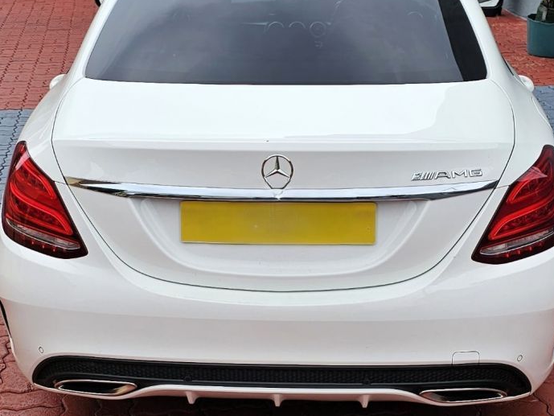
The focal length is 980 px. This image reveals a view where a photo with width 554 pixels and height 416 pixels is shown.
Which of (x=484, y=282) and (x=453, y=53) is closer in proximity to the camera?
(x=484, y=282)

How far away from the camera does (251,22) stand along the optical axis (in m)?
3.49

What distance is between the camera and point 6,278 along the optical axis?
9.35 ft

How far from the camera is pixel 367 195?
262 cm

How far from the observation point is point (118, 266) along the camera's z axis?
2729 mm

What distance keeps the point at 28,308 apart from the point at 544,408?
1885mm

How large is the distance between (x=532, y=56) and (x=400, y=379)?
24.4ft

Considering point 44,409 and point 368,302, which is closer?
point 368,302

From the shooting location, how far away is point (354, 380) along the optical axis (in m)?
2.75

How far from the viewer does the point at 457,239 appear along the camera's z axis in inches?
106

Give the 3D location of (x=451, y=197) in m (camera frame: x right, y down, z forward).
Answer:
(0.47, -0.03, 2.65)

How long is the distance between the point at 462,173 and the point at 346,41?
2.91 ft

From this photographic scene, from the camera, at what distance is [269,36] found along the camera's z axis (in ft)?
11.1

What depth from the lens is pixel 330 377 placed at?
2747 mm

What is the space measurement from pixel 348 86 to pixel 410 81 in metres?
0.21

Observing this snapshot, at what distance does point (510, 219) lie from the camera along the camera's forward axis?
273 centimetres

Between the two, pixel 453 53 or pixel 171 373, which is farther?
pixel 453 53

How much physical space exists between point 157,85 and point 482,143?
104 centimetres

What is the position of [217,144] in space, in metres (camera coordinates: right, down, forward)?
(-0.16, -0.17, 2.66)

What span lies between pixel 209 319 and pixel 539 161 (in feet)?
3.45

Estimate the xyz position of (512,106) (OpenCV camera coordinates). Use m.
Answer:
(0.73, -0.31, 3.04)
